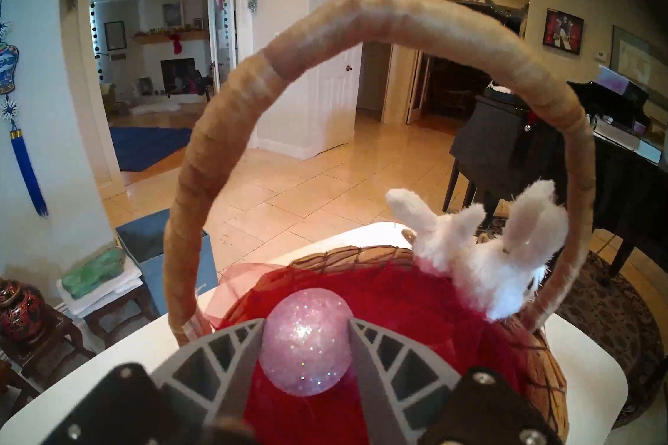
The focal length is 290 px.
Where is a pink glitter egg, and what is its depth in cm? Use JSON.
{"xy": [305, 352], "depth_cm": 11.6}
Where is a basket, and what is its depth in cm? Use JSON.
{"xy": [436, 27], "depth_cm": 6.5}
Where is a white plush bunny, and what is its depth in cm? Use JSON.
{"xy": [444, 235], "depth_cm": 20.4}
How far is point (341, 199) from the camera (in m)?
2.355
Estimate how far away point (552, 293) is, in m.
0.159
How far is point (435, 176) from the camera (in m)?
2.837
